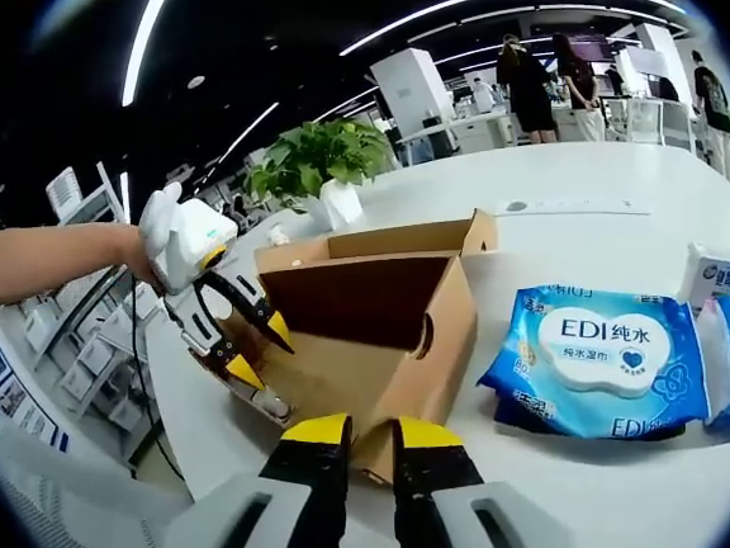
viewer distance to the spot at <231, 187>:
565.4 centimetres.
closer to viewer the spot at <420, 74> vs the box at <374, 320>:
The box at <374, 320>.
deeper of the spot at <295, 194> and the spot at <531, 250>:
The spot at <295, 194>.
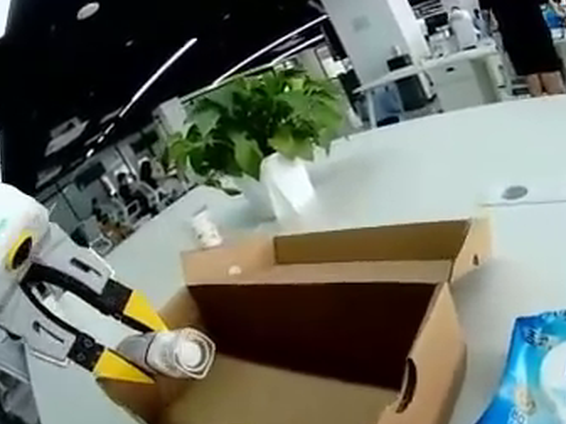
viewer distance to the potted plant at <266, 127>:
65.7 centimetres.
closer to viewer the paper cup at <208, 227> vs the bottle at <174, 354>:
The bottle.
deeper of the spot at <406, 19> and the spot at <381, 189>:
The spot at <406, 19>.
